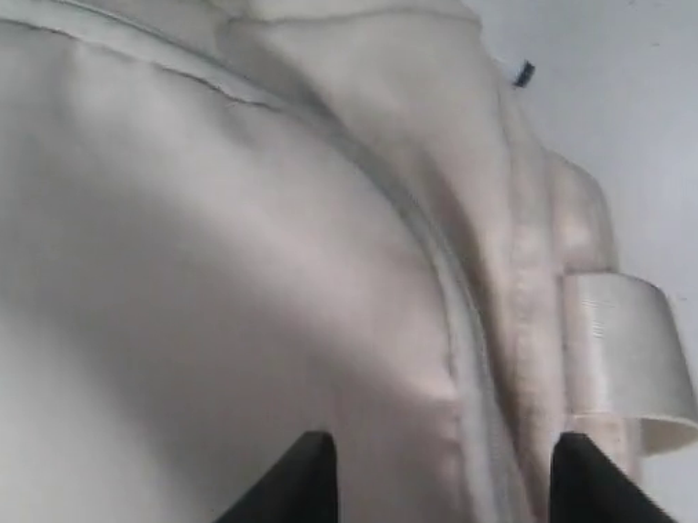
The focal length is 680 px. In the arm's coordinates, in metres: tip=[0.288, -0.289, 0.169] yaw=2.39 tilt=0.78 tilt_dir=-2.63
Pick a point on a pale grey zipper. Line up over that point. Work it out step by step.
Pale grey zipper: at (473, 416)
Where the gripper would land: (396, 501)
Gap right in the image ≈ 0.018 m
Gap up in the image ≈ 0.020 m
Image right, in the arm's axes = (cos(yaw), sin(yaw)) = (cos(2.39), sin(2.39)) = (-0.731, 0.683)
Image up, in the arm's axes = (-sin(yaw), cos(yaw)) = (-0.683, -0.731)
Move = gap right * image right + gap up * image up = 0.018 * (-0.731, 0.683) + 0.020 * (-0.683, -0.731) = (-0.027, -0.002) m
Goal = tip + move = (0.288, -0.289) + (-0.027, -0.002) = (0.261, -0.291) m
Length of the move = sqrt((-0.027)^2 + (-0.002)^2) = 0.027 m
Lined up to begin with (within 0.02 m)? 0.027 >= 0.02, so no
